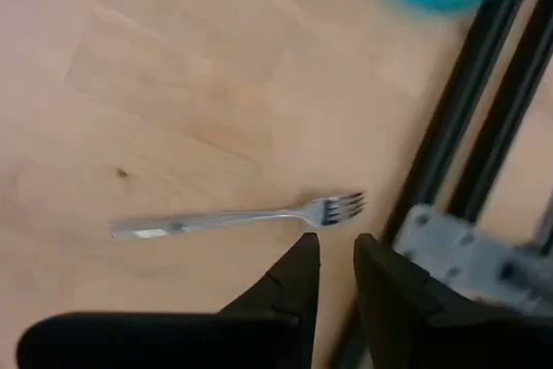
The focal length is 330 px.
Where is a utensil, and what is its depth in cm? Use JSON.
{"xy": [326, 211], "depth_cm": 24.4}
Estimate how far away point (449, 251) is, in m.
0.275
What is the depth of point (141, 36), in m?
0.183
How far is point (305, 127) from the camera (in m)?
0.229
